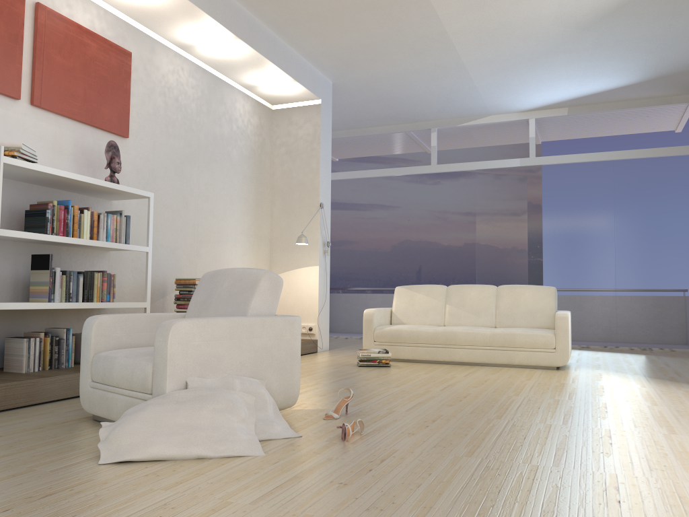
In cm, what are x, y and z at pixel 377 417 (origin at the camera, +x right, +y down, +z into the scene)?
(19, 91, 343)

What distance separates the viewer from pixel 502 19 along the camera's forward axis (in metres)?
6.19

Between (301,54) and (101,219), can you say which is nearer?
(101,219)

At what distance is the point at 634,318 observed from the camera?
848 centimetres

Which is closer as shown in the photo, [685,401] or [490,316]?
[685,401]

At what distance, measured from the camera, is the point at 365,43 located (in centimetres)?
680

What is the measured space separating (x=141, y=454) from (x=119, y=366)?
0.71 metres

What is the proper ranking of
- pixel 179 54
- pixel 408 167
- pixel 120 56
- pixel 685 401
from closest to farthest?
pixel 685 401 → pixel 120 56 → pixel 179 54 → pixel 408 167

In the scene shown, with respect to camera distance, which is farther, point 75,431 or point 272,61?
point 272,61

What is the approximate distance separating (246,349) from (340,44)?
4766mm

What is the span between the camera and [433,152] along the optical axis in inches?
383

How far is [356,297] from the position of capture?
11.3m

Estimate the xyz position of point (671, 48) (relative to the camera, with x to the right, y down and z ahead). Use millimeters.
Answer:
(3750, -2406, 6850)

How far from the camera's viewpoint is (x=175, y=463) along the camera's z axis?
2.44 m

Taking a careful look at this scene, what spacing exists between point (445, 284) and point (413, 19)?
9640 millimetres

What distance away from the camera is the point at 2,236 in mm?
4010

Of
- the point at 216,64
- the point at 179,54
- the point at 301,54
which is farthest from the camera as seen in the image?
the point at 301,54

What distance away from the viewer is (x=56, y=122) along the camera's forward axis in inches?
186

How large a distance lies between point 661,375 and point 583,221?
3700 mm

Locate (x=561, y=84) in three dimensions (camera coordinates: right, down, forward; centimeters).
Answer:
(292, -234, 802)

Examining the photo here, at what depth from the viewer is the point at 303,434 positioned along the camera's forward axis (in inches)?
118

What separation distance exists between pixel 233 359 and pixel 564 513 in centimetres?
172

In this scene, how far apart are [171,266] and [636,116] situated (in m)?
7.27
